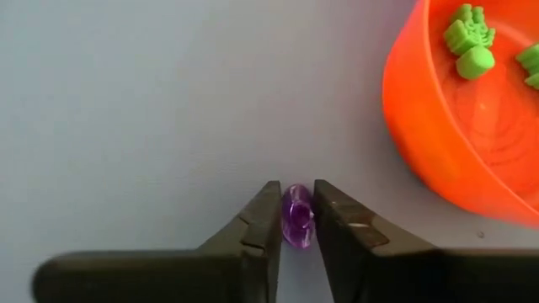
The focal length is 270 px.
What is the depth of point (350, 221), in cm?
7.0
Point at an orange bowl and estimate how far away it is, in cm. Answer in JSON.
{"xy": [429, 98], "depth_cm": 8.0}
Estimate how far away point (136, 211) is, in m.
0.100
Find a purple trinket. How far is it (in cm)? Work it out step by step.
Location: (298, 221)
Edge pixels: (294, 184), (300, 247)
Apparent size = √((300 - 294)² + (247 - 184)²) = 63 px
Physical size ≈ 2.4 cm
Distance from the camera = focal length · physical size / apparent size = 270 · 2.4 / 63 = 10.3 cm
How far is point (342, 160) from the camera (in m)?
0.113
